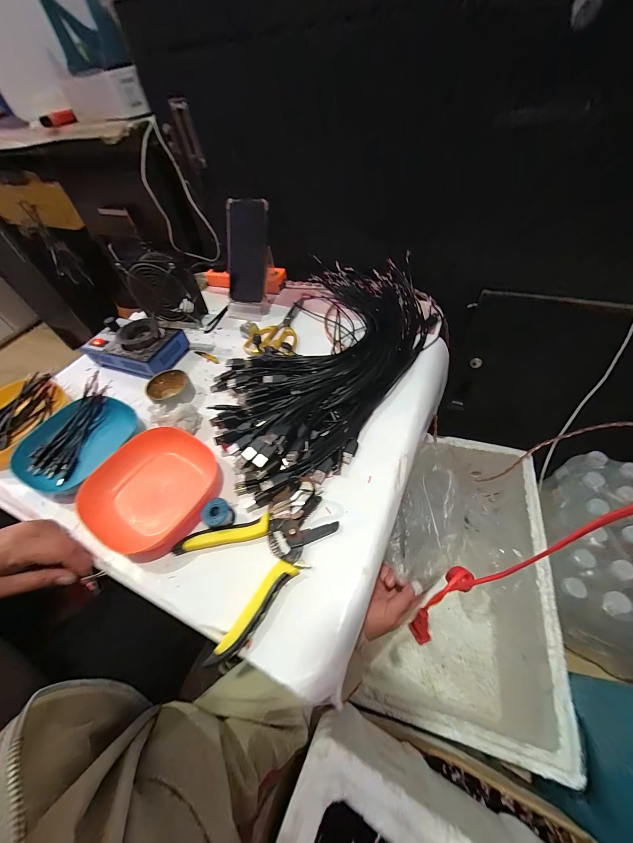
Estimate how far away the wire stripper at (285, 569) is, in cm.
29.7
